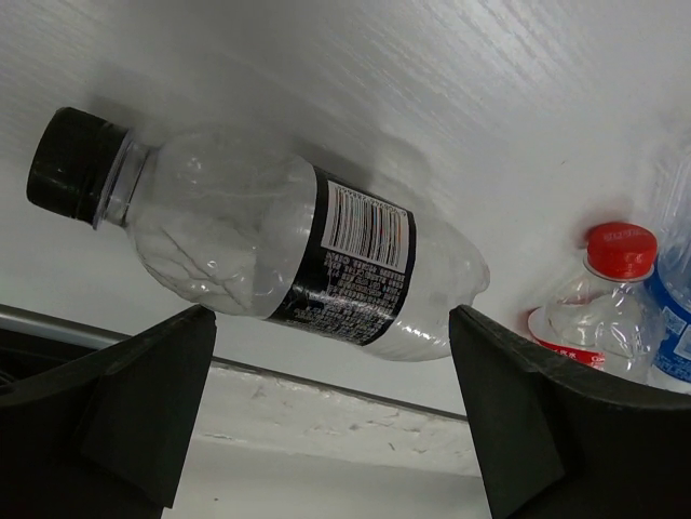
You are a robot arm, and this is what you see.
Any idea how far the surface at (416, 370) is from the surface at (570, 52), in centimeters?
roughly 20.9 cm
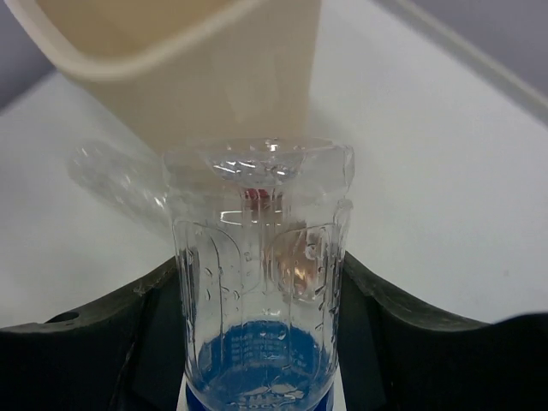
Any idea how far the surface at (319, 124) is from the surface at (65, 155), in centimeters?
roughly 34.2 cm
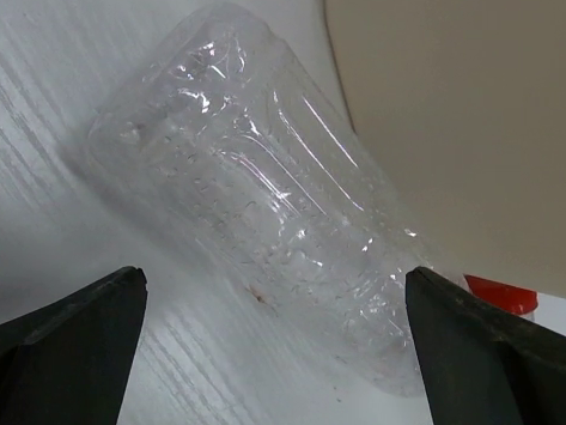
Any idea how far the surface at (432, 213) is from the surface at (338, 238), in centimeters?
roughly 4.5 cm
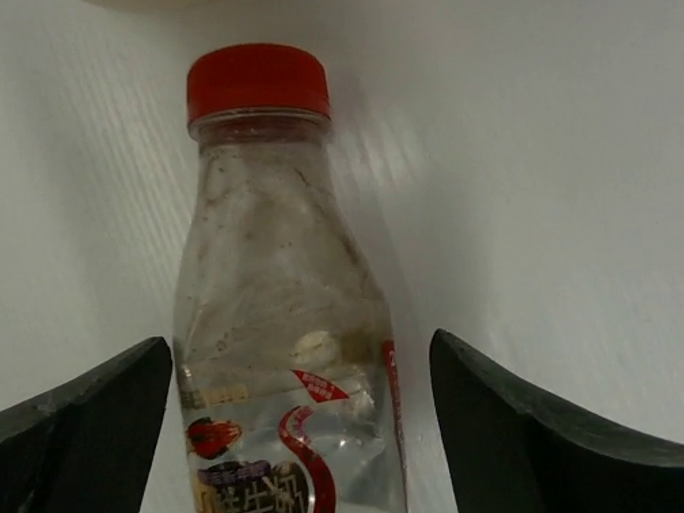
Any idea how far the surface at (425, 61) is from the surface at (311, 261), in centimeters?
roughly 7.4 cm
